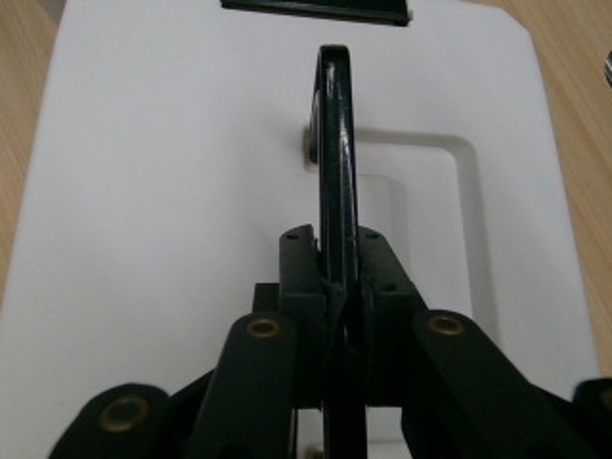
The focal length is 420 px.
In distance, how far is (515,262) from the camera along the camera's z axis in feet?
0.700

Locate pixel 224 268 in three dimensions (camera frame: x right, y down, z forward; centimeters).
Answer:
(-3.6, 1.7, 18.5)

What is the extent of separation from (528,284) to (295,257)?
0.539 feet

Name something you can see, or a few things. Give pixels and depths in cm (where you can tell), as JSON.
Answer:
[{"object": "handle", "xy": [335, 144], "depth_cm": 10.0}, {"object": "lid", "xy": [176, 192]}]

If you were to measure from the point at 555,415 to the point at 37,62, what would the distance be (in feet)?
1.033

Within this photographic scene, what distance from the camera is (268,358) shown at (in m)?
0.064

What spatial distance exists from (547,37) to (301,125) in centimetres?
21.1

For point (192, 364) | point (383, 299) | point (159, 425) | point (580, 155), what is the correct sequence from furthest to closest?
point (580, 155)
point (192, 364)
point (383, 299)
point (159, 425)

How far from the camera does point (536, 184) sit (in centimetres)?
22.4

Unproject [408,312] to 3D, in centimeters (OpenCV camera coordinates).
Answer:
(1.9, 1.6, 7.9)

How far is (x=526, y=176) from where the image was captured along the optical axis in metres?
0.225

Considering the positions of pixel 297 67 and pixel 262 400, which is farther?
pixel 297 67

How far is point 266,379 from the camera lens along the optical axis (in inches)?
2.36

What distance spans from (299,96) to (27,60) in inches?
7.24

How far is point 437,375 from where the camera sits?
62mm

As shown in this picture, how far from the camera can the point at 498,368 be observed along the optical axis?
2.44 inches

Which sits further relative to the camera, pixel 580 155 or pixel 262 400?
pixel 580 155

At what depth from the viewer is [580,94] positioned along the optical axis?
29.2cm
